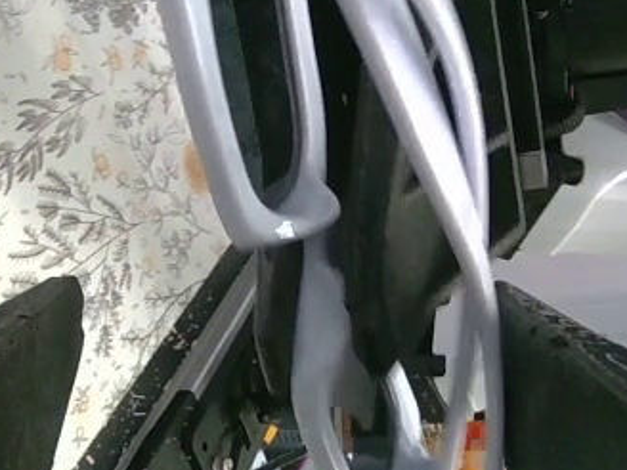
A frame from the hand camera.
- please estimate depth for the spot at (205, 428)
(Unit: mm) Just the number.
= 473
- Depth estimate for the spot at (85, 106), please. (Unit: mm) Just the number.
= 409
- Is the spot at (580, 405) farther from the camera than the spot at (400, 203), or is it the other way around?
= spot at (400, 203)
